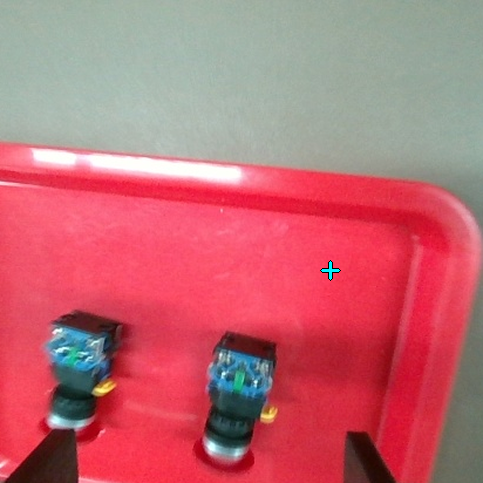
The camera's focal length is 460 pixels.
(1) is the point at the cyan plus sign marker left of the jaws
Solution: no
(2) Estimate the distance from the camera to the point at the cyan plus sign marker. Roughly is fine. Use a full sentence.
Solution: The distance from the camera to the point at the cyan plus sign marker is 26 centimetres.
